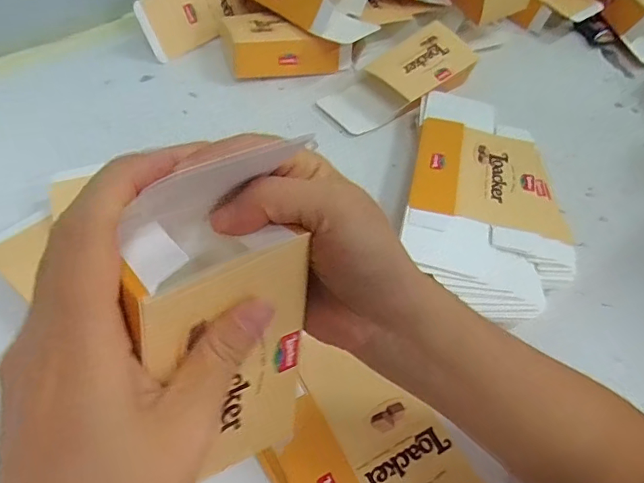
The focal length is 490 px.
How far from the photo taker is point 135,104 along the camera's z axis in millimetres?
522

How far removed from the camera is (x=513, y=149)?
1.518ft

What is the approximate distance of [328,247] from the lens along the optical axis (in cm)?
18.7

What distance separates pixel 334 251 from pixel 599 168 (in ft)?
1.428

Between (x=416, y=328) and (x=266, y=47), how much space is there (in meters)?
0.419

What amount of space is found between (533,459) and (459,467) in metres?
0.072

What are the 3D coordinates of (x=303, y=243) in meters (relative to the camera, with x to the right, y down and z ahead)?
(-0.007, 0.001, 0.189)

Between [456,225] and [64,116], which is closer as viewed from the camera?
[456,225]

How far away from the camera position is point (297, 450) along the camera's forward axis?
320mm

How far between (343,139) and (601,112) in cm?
31.3

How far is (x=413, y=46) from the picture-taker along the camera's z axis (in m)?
0.538

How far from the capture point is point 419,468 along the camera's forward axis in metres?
0.318

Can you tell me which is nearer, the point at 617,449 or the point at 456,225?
the point at 617,449

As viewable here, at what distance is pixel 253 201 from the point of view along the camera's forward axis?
0.615ft

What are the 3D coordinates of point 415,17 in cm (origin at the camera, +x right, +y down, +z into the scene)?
(11.1, -26.6, 57.7)

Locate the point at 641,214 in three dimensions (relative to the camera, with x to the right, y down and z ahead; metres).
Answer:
(0.310, -0.026, 0.471)

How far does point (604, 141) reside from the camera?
0.541 m

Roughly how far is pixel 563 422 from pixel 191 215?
0.715ft

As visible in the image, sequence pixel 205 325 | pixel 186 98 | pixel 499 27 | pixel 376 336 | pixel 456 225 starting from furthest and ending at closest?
pixel 499 27
pixel 186 98
pixel 456 225
pixel 376 336
pixel 205 325

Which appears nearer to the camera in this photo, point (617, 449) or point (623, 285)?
point (617, 449)

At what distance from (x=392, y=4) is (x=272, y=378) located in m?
0.524

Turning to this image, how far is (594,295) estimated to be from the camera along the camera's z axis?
1.345 ft

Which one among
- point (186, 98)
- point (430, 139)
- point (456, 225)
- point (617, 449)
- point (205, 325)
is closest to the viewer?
point (205, 325)
